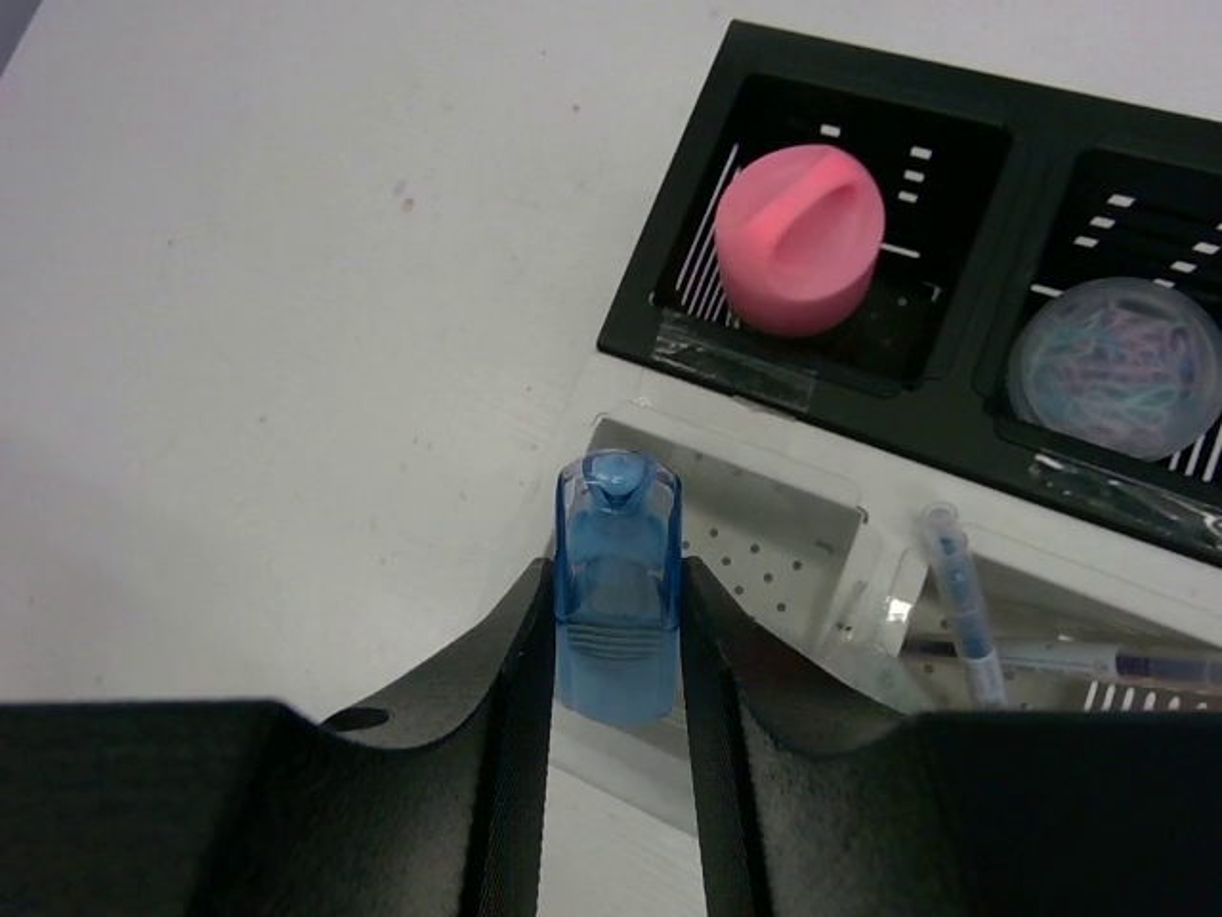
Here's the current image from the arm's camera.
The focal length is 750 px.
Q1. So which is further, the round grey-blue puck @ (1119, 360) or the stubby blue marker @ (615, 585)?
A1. The round grey-blue puck lies farther out.

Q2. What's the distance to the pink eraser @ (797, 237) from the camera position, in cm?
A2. About 17.8 cm from the camera.

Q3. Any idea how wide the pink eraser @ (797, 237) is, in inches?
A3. Approximately 1.6 in.

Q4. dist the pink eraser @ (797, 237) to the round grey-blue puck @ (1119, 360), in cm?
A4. 13.1 cm

